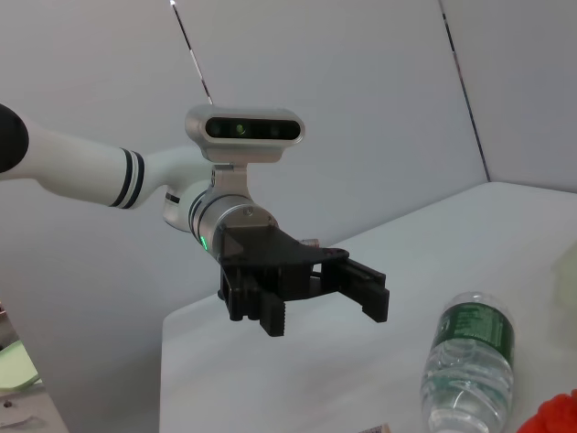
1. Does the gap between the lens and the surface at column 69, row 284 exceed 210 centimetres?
No
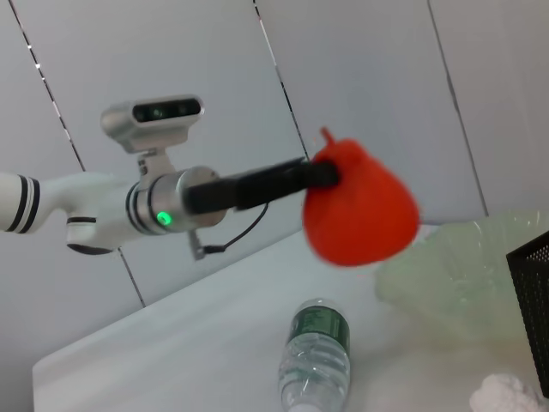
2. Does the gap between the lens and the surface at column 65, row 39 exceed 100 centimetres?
No
